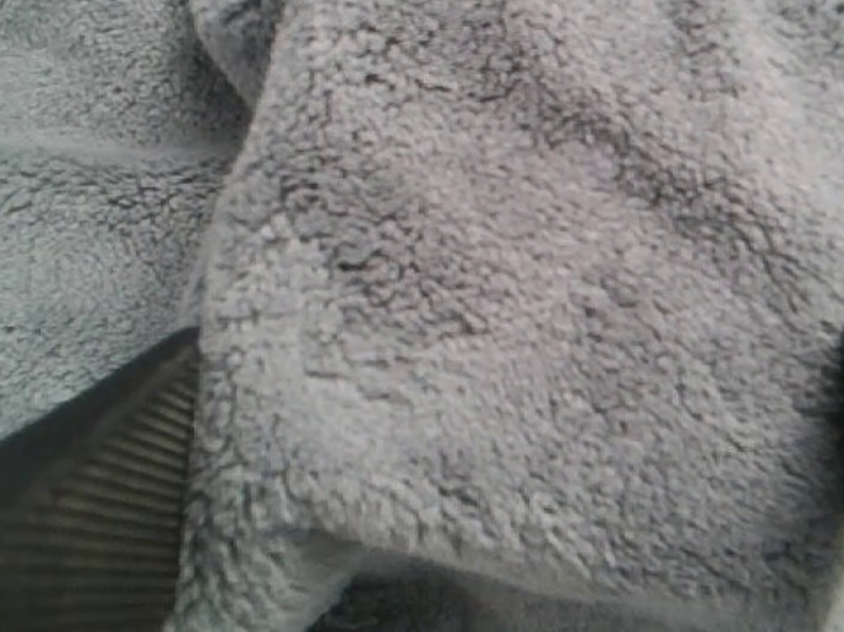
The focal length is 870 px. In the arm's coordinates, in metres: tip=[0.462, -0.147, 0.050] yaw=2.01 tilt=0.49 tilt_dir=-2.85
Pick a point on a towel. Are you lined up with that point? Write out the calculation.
Towel: pixel (519, 131)
Where the gripper would land: (538, 422)
Offset right in the picture ≈ -0.003 m
Offset up in the picture ≈ 0.039 m
Picture right, in the arm's axes = (cos(yaw), sin(yaw)) = (cos(2.01), sin(2.01)) = (-0.425, 0.905)
Picture up, in the arm's axes = (-sin(yaw), cos(yaw)) = (-0.905, -0.425)
Move = offset right × picture right + offset up × picture up = -0.003 × (-0.425, 0.905) + 0.039 × (-0.905, -0.425) = (-0.034, -0.019) m
New position = tip + move = (0.462, -0.147) + (-0.034, -0.019) = (0.428, -0.166) m
Length of the move = √((-0.034)² + (-0.019)²) = 0.039 m
Lined up (within 0.02 m)? 0.039 ≥ 0.02, so no
